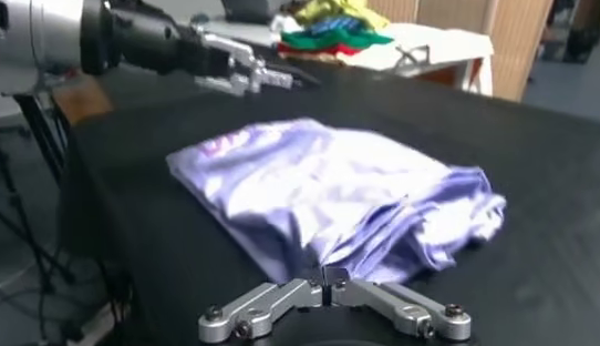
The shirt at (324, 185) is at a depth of 29 centimetres.
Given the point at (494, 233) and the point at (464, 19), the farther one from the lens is the point at (464, 19).
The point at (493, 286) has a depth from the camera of 25 centimetres.
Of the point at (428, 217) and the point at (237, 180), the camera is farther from the point at (237, 180).
